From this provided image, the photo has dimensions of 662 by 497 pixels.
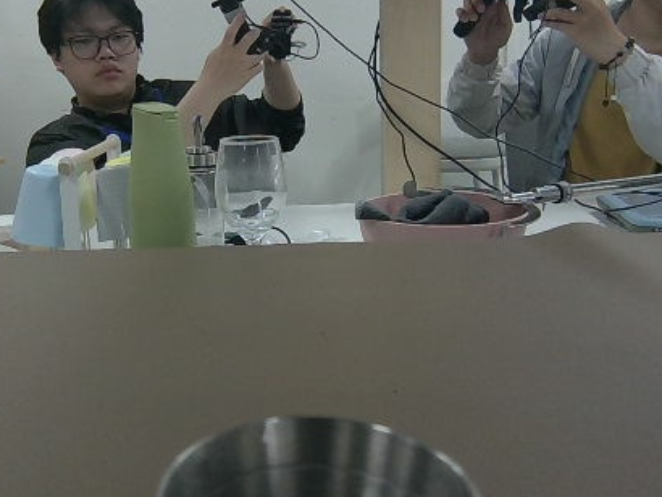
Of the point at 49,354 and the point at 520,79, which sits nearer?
the point at 49,354

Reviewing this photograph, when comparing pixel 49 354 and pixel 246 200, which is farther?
pixel 246 200

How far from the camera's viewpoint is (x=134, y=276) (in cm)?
62.2

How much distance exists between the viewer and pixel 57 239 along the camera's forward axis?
819 mm

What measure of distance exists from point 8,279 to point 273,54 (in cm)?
85.1

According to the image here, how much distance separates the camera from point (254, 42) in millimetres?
1307

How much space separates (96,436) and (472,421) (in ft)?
0.61

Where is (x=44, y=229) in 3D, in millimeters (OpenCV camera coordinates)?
(-321, -20, 818)

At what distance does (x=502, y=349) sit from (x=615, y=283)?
0.536ft

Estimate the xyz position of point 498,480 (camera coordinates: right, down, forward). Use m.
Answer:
(0.070, 0.098, 0.331)

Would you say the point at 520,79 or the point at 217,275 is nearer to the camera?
the point at 217,275

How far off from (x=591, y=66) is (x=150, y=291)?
1.27 metres

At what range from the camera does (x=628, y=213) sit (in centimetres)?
116.5

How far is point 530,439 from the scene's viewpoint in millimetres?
364

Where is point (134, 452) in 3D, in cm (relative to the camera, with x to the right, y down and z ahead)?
(-9.2, 9.6, 35.2)

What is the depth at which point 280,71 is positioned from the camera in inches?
58.17

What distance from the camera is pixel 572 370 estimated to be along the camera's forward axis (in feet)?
1.43

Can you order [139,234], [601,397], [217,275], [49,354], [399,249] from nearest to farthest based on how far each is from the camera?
[601,397] < [49,354] < [217,275] < [399,249] < [139,234]

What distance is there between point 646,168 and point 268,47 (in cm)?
78.2

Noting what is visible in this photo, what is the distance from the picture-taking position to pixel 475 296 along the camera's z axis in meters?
0.56

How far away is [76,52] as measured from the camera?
4.377ft

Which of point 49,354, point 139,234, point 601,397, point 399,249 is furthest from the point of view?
point 139,234

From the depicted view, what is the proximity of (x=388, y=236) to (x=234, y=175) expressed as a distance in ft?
0.58
